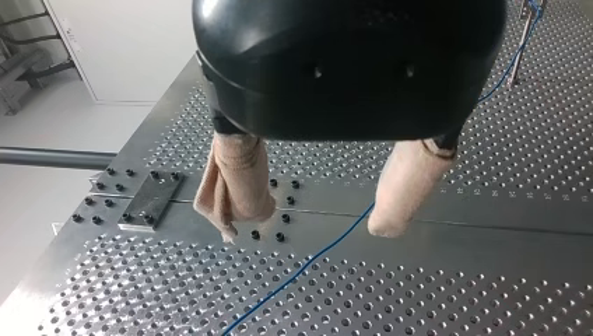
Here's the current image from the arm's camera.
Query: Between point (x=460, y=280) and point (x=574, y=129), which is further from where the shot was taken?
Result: point (x=574, y=129)
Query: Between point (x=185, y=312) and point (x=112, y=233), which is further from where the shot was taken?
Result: point (x=112, y=233)
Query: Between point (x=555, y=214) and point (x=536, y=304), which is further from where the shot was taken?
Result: point (x=555, y=214)
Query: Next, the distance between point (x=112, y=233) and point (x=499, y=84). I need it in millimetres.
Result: 625mm
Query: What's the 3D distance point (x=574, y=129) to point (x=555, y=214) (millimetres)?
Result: 180mm
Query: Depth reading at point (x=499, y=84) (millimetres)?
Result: 698mm
